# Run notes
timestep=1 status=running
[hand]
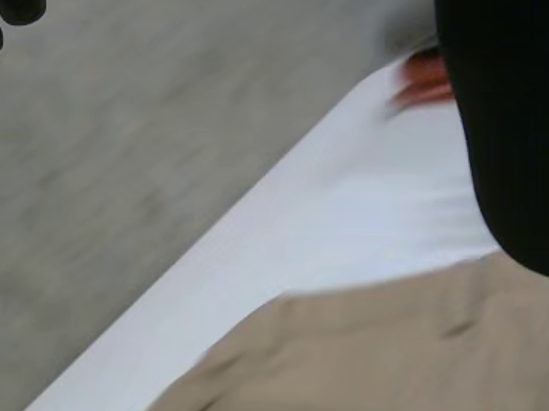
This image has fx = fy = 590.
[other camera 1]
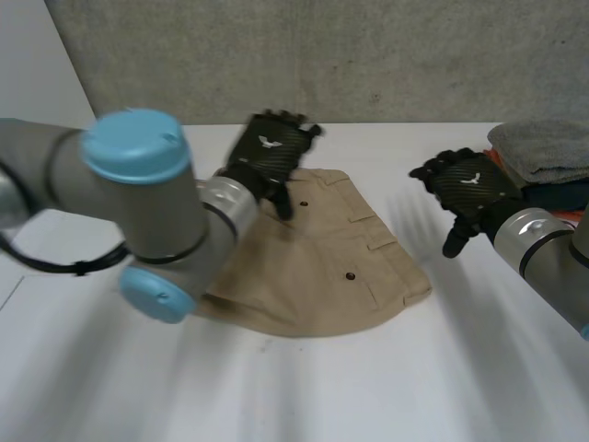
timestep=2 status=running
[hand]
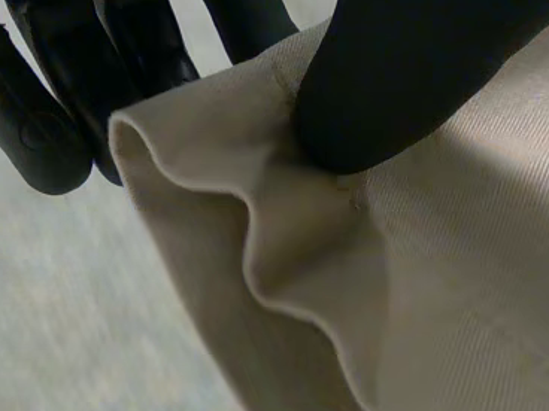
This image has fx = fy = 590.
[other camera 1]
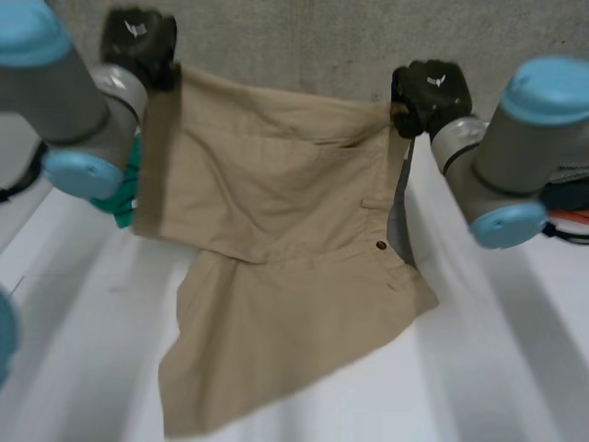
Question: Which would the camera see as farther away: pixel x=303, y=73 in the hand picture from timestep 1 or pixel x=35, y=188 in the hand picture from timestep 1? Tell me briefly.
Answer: Pixel x=303, y=73 in the hand picture from timestep 1 is deeper.

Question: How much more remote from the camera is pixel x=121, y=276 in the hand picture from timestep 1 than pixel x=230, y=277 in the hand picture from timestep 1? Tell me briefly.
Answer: 0.094 m, approximately.

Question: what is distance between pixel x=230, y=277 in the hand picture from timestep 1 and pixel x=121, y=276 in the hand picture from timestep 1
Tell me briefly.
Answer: I'd say 0.162 m.

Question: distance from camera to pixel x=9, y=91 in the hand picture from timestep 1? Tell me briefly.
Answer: About 0.578 m from the camera.

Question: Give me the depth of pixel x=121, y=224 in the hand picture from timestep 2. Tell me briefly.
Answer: The camera is 0.468 m from pixel x=121, y=224 in the hand picture from timestep 2.

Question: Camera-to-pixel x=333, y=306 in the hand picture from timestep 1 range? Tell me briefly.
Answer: Around 0.373 m.

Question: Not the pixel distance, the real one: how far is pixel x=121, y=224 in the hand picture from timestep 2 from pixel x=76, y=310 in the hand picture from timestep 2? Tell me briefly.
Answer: Close to 0.080 m.

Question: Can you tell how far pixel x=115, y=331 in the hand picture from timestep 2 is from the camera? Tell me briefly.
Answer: About 0.473 m.

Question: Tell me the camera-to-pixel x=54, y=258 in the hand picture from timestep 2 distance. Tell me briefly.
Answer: 0.458 m, roughly.

